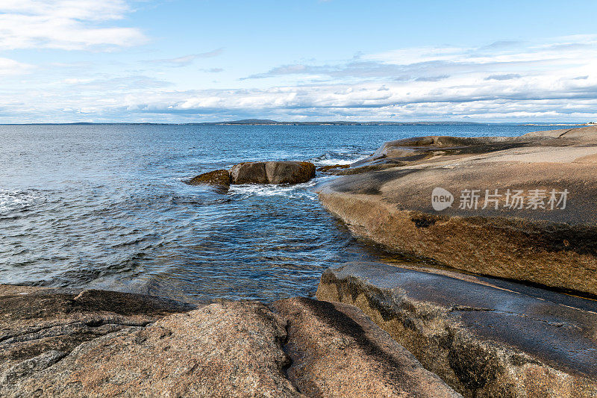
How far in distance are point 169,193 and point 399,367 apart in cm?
1865

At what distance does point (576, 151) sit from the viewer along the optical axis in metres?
11.8

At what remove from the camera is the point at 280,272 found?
31.3 ft

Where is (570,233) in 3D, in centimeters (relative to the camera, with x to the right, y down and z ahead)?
(561, 71, 698)

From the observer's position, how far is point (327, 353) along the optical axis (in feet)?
13.1

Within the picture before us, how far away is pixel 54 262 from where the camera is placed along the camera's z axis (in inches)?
400

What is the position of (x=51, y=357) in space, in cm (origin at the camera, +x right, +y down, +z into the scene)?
(-273, 174, 373)

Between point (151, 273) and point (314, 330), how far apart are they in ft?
21.6

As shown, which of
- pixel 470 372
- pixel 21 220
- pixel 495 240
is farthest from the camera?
pixel 21 220

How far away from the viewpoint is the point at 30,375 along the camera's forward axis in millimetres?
3434

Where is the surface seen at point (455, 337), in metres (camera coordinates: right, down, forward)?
(2.02, 1.79, 4.35)

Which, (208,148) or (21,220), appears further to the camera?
(208,148)

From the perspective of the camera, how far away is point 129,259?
10.4 metres

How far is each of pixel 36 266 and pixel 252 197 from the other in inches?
415

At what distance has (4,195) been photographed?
19.3 meters

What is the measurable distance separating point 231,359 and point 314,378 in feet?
2.98

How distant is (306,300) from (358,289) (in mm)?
1111

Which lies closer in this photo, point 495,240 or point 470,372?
point 470,372

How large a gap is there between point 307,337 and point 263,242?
25.4ft

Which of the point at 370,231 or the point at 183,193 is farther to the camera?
the point at 183,193

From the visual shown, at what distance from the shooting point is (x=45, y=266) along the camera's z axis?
9898 mm

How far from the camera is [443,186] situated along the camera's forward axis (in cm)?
1048

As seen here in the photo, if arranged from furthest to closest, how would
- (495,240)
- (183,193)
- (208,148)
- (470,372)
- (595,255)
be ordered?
(208,148)
(183,193)
(495,240)
(595,255)
(470,372)
